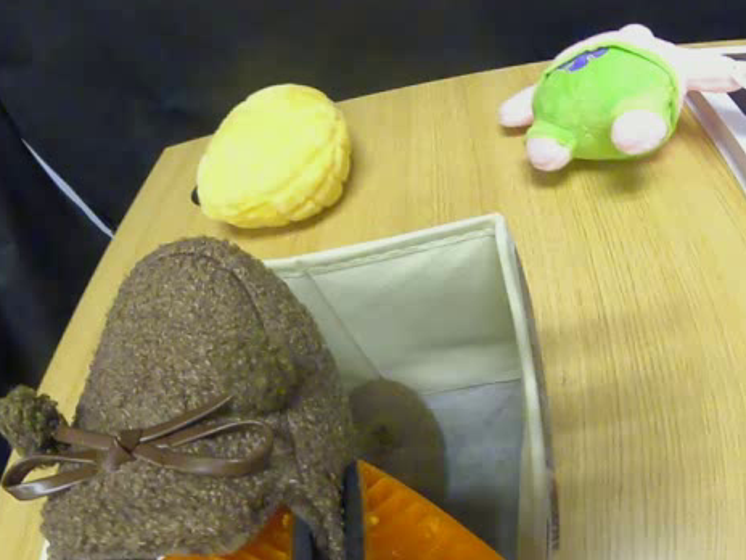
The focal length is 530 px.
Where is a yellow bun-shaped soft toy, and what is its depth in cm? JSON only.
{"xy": [275, 161], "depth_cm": 47.0}
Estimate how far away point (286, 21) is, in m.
0.683
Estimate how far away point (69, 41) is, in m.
0.741
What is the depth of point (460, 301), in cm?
25.0
